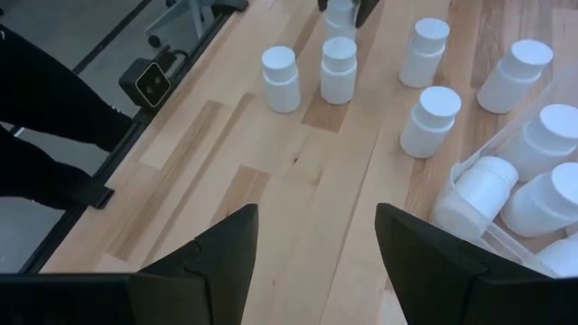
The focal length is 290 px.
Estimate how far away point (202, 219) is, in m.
0.301
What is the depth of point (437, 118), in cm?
25.9
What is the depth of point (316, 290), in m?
0.258
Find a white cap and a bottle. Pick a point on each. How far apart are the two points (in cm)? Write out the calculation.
White cap: at (277, 58), depth: about 30.8 cm
Bottle: at (517, 72), depth: about 28.6 cm
Difference in the image plane: about 23.8 cm
Depth difference = 30.8 - 28.6 = 2.2 cm
Distance = sqrt(difference in the image plane^2 + depth difference^2) = sqrt(23.8^2 + 2.2^2) = 23.9 cm
